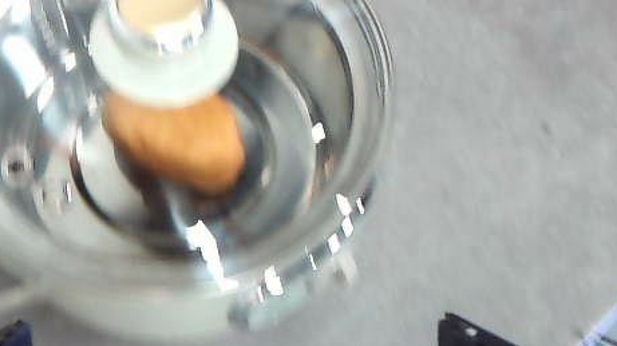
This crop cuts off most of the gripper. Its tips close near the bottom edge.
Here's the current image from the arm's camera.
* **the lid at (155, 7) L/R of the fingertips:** left
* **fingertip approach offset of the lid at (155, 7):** 167 mm
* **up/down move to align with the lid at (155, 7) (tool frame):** 64 mm up
